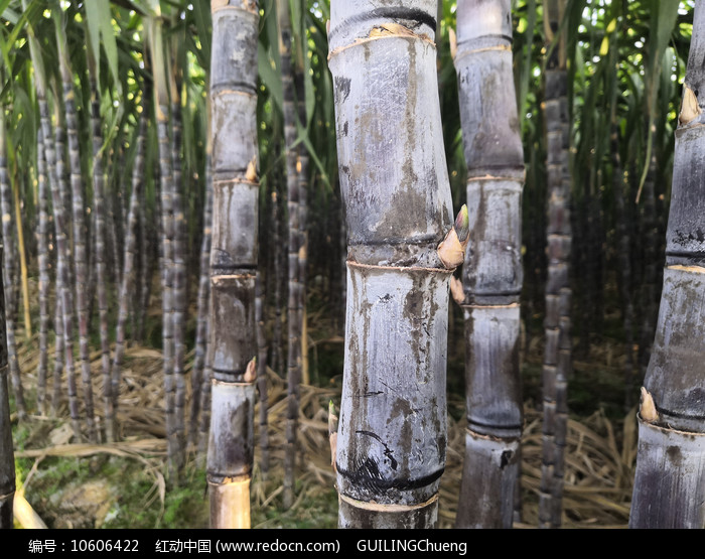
Q1. The sugarcane stalk at 77,230 width (cm)? Leave out the unit.
A1. 4

Q2. Can you estimate how wide the stalk in background at 165,243 actually is (cm)? Leave out the unit.
A2. 3

Q3. Checking: how far is the stalk in background at 165,243 from the sugarcane stalk at 77,230 (cm)? Leave out the unit.
A3. 30

